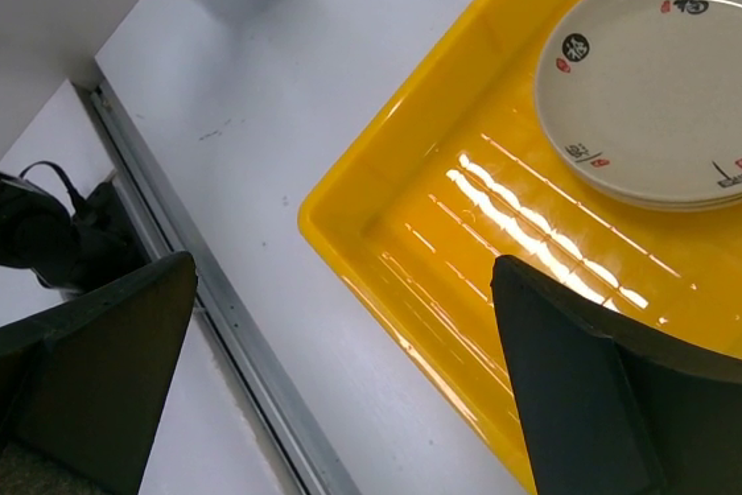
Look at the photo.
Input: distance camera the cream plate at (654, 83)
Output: 308 millimetres
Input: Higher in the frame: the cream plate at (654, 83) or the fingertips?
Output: the cream plate at (654, 83)
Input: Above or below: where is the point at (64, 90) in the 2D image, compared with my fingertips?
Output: above
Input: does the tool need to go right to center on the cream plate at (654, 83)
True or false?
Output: true
